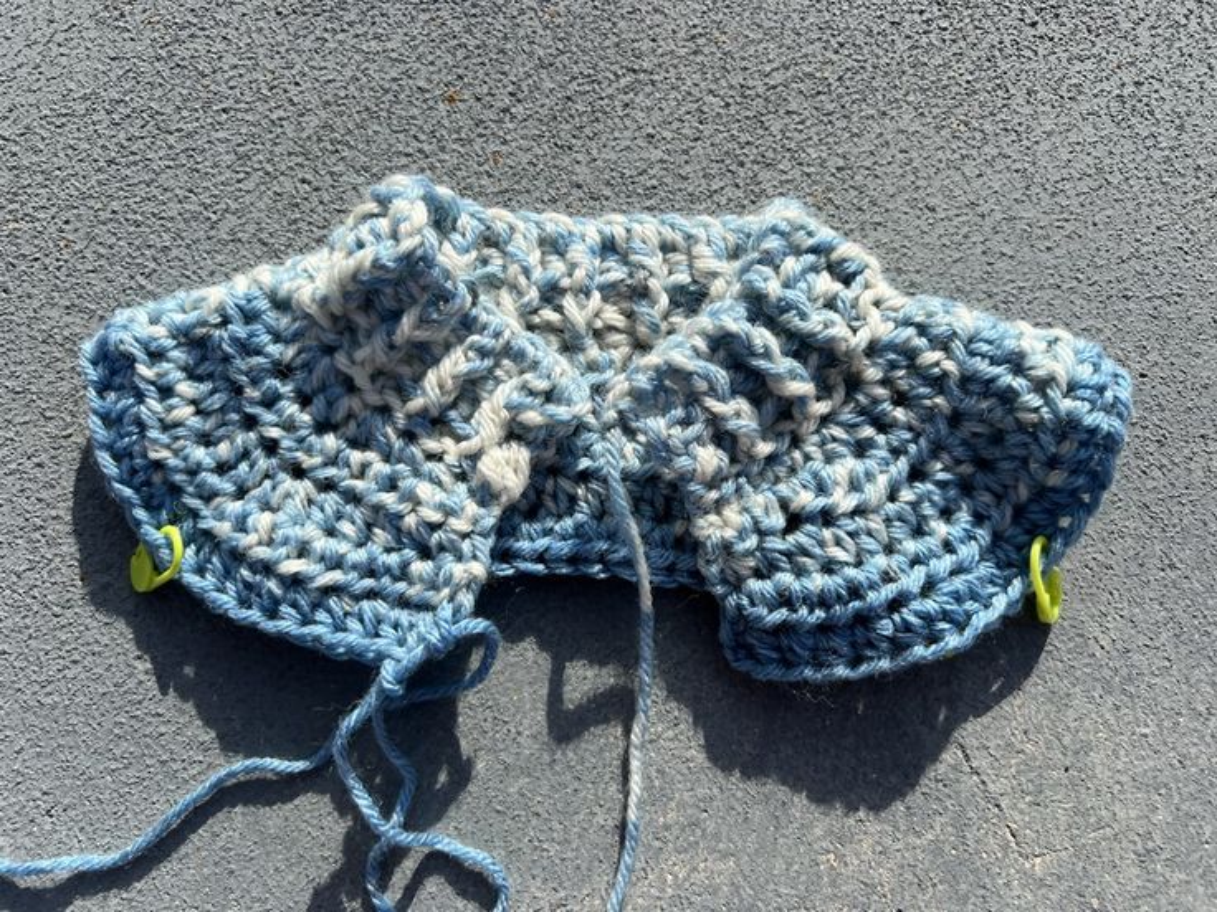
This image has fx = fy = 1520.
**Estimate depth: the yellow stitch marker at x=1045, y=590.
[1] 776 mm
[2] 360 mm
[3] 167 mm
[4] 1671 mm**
2

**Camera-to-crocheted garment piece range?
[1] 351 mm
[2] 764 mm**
1

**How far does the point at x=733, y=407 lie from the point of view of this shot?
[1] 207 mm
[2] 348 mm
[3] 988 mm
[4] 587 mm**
2

